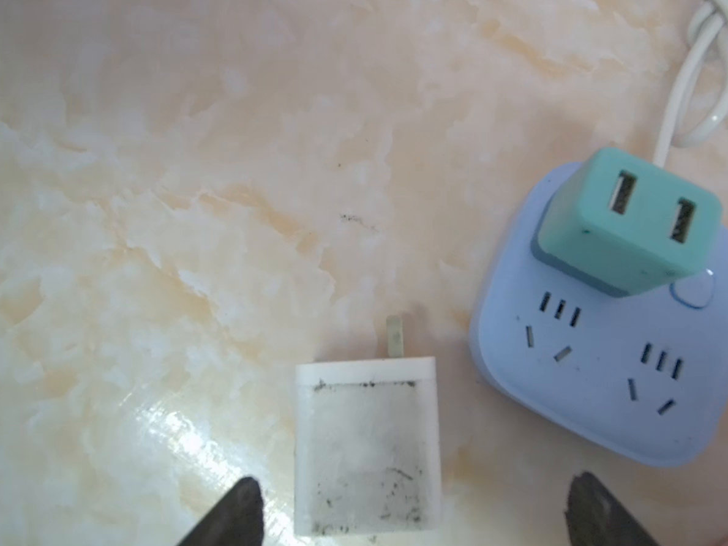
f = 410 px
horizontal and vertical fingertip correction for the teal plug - 6.2 centimetres to the right and 4.5 centimetres up.
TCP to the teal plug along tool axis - 5.0 centimetres.
